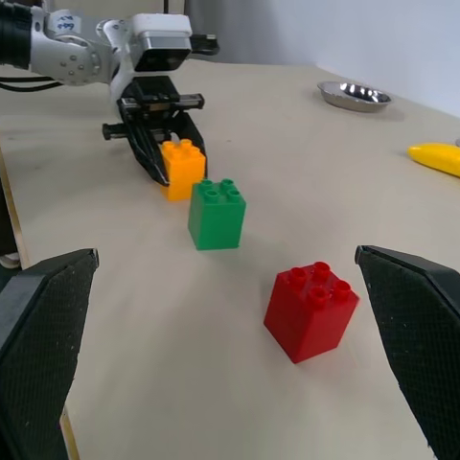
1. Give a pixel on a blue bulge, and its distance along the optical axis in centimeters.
No blue bulge in view, so I can't say.
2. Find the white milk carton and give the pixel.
I don't see the white milk carton anywhere in the frame.
3. Where in the image do you see the red cube, and how far from the camera (in centimeters)?
(310,306), 18.4 cm
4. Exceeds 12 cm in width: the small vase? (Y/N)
There isn't a small vase in this view.
